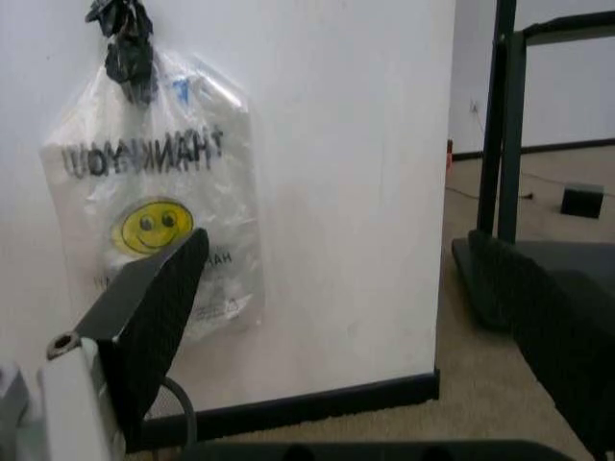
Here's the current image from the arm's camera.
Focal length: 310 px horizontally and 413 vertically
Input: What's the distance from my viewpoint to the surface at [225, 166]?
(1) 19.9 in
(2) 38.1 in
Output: 1
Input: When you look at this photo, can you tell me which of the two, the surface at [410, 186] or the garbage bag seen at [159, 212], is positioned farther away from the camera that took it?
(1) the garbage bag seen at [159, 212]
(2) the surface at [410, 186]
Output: 2
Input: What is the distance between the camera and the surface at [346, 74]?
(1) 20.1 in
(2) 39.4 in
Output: 1
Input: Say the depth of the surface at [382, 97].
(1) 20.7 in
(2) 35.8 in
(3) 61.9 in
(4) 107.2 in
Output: 1
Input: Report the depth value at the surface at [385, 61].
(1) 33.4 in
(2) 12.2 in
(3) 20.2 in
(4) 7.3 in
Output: 3
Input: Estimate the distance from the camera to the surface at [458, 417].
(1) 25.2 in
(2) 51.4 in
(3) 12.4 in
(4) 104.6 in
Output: 1
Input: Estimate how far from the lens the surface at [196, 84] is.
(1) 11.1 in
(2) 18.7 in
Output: 2
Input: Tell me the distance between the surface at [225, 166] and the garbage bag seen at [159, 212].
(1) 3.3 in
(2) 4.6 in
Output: 2
